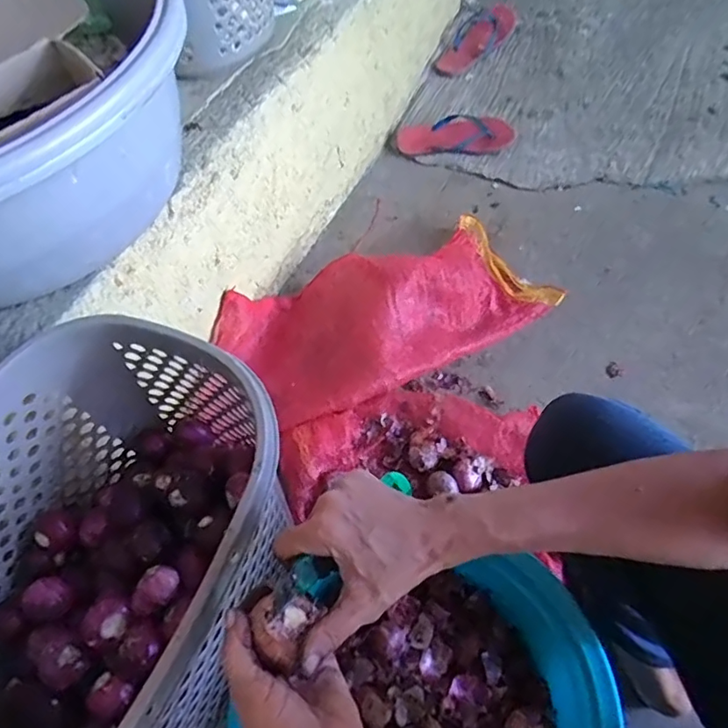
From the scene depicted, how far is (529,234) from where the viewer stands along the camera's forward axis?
1.151 meters

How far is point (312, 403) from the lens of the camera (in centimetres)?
94.2

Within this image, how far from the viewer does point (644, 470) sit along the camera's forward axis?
1.215ft

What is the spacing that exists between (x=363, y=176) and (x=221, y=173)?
551mm

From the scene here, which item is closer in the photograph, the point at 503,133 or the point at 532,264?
the point at 532,264

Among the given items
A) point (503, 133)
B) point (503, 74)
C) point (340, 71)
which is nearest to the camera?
point (340, 71)

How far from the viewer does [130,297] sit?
73.7 centimetres

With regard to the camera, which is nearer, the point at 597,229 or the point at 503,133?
the point at 597,229

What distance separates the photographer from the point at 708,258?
1.085 metres

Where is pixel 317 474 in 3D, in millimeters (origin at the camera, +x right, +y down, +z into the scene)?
(-73, 173, 853)

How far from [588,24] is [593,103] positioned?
0.294 meters

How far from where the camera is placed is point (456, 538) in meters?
0.379

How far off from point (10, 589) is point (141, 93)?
1.899 ft

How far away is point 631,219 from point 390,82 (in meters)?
0.638

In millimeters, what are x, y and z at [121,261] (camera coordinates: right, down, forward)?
(-315, -133, 709)

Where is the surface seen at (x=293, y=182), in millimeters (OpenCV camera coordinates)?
(-133, -342, 1031)

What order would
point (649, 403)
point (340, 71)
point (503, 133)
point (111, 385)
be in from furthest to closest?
point (503, 133) → point (340, 71) → point (649, 403) → point (111, 385)

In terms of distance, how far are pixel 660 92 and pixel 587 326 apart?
0.780m

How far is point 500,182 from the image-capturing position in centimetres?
124.5

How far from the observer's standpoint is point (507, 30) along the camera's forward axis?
1490 mm

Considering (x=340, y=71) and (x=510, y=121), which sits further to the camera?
(x=510, y=121)

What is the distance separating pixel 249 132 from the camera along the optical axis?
861mm

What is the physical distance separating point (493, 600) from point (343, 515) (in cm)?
40.9
